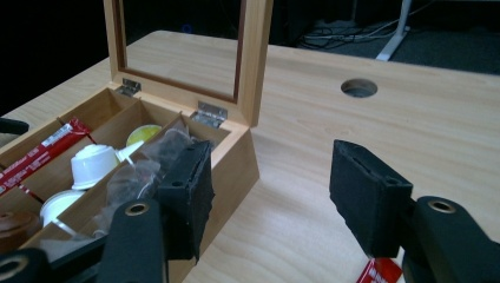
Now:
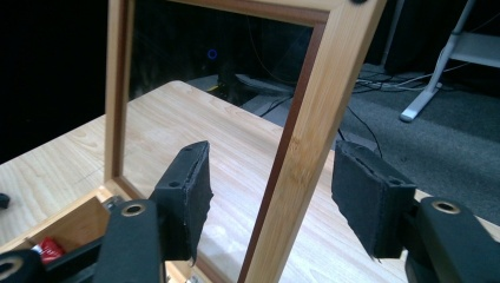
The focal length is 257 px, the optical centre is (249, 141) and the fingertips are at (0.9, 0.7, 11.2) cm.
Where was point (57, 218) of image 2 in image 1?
[79, 103]
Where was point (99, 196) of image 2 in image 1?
[110, 87]
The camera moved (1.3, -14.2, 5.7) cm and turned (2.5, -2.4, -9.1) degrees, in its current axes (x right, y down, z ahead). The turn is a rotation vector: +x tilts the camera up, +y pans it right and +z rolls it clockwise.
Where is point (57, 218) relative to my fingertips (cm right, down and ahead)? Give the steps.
Match in image 1: (79, 103)
Lens distortion: small
Without the rotation = (79, 103) rotated by (-2.5, 2.4, 9.1) degrees = (102, 91)
Disparity in y = 91 - 218 = -127 px
Pixels from centre = 91 - 141 = -50 px
Depth = (focal length × move down - pixels from centre × move ahead) / disparity = (257 × (-14.2) - (-50) × 5.7) / (-127) = (-3649.4 - (-285)) / (-127) = -3364.4 / (-127) = 26.5 cm
Right of the camera ≈ -20.0 cm
Down from the camera ≈ 8.1 cm
From the fingertips = (right, down, depth) - fingertips = (-20.0, 8.1, 26.5) - (0.9, 0.7, 11.2) = (-20.9, 7.4, 15.3) cm
If I closed now, would that point be between the fingertips? no
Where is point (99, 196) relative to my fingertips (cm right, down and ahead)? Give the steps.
Match in image 1: (110, 87)
Lens distortion: small
Without the rotation = (110, 87) rotated by (-2.5, 2.4, 9.1) degrees = (134, 80)
Disparity in y = 80 - 196 = -116 px
Pixels from centre = 80 - 141 = -61 px
Depth = (focal length × move down - pixels from centre × move ahead) / disparity = (257 × (-14.2) - (-61) × 5.7) / (-116) = (-3649.4 - (-347.7)) / (-116) = -3301.7 / (-116) = 28.5 cm
Right of the camera = (x - centre x) × depth / focal length = (99 - 249) × 28.5 / 257 = -16.6 cm
Down from the camera = (y - centre y) × depth / focal length = (196 - 141) × 28.5 / 257 = 6.1 cm
From the fingertips = (right, down, depth) - fingertips = (-16.6, 6.1, 28.5) - (0.9, 0.7, 11.2) = (-17.5, 5.4, 17.3) cm
If I closed now, would that point be between the fingertips? no
